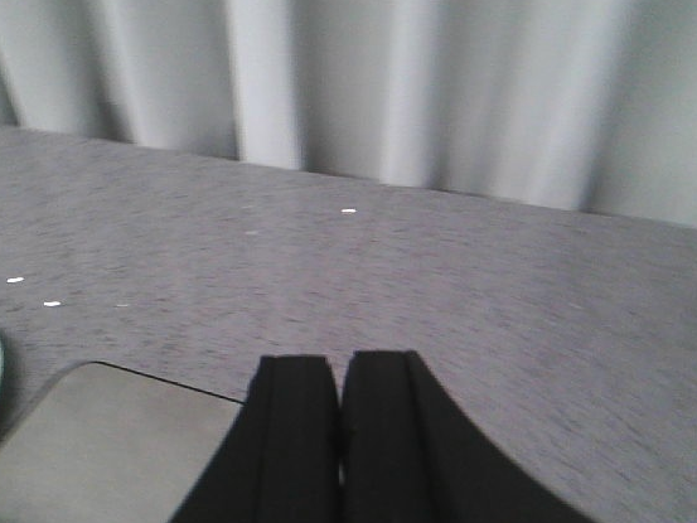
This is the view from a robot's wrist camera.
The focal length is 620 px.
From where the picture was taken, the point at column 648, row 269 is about 496 mm away.
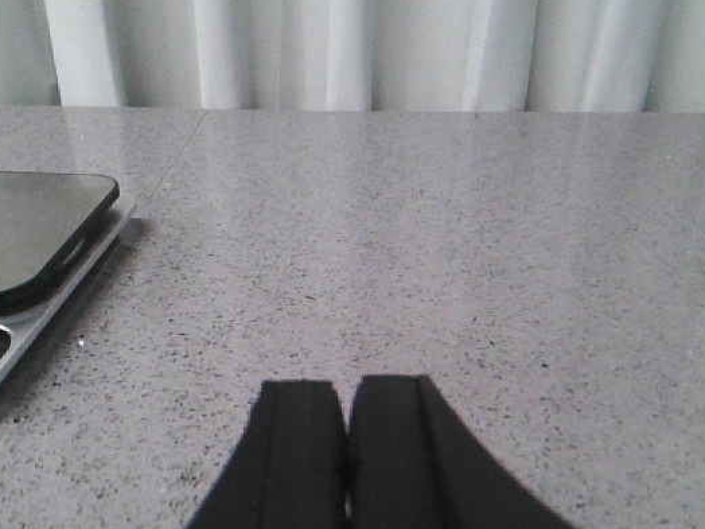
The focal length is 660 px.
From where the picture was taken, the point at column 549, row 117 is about 680 mm away.
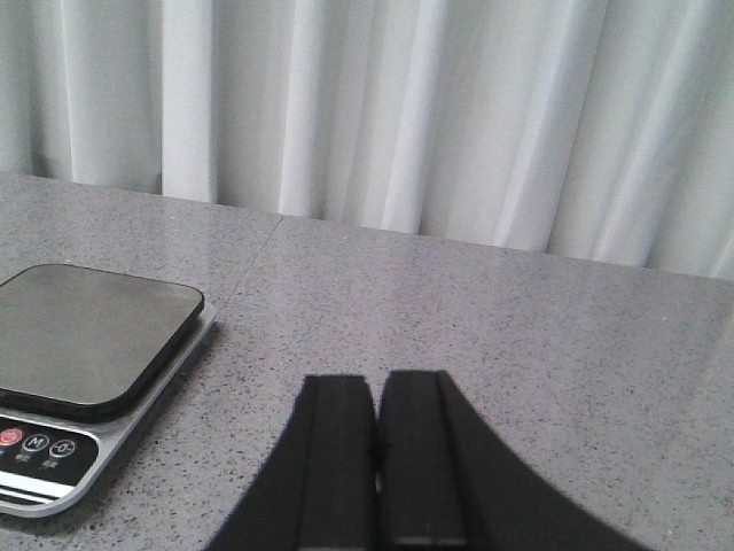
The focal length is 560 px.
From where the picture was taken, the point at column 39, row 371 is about 327 mm away.
